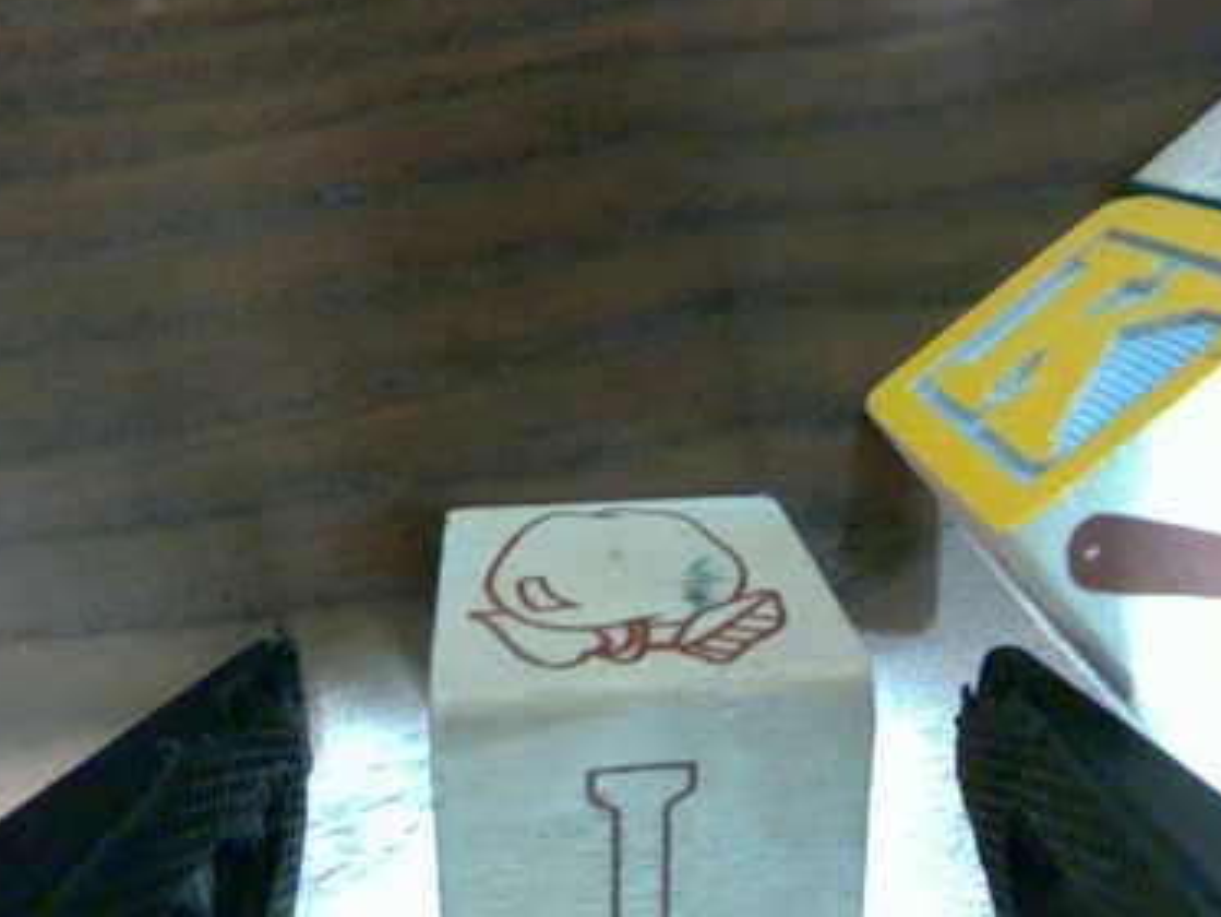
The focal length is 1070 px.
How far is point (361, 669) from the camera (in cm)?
10.0
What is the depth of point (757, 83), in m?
0.091
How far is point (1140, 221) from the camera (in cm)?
8.9
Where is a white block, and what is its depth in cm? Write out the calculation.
Location: (653, 699)
Edges: (433, 707), (872, 707)
Span in pixels = 872 - 433 = 439 px
Physical span ≈ 3.0 cm
Distance from the camera = focal length * physical span / span in pixels = 1070 * 3.0 / 439 = 7.3 cm
